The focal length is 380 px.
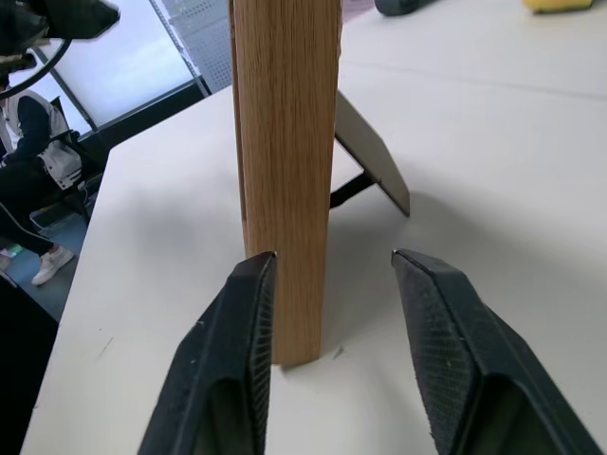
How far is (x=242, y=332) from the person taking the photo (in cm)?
6.3

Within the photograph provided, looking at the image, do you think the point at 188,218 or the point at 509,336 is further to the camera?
the point at 188,218

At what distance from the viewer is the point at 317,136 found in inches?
4.72

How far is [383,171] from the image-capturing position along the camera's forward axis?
0.204 metres

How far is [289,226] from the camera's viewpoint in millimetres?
130

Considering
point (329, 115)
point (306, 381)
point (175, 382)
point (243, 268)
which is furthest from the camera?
point (306, 381)

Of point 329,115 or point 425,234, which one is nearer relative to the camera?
point 329,115

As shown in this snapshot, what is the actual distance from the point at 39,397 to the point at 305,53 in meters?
0.270

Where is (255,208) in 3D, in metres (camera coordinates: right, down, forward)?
(-0.014, -0.007, 0.127)

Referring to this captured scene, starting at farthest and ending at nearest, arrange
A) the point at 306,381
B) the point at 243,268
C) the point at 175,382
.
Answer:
the point at 306,381 → the point at 243,268 → the point at 175,382

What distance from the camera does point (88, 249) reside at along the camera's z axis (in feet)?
1.280

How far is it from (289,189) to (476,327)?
0.076 m

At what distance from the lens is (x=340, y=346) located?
172mm

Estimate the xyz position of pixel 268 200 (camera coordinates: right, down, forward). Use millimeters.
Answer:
(-9, -9, 125)

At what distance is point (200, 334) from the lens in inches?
2.57

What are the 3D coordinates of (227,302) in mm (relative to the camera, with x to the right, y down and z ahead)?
(-13, 14, 70)

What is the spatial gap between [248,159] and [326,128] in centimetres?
2.7

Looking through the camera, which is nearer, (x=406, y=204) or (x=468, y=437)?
(x=468, y=437)

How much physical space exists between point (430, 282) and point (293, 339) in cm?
8.8

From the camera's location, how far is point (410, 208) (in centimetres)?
22.8

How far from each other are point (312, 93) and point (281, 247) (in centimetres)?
5.3

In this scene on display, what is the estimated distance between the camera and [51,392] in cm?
24.0
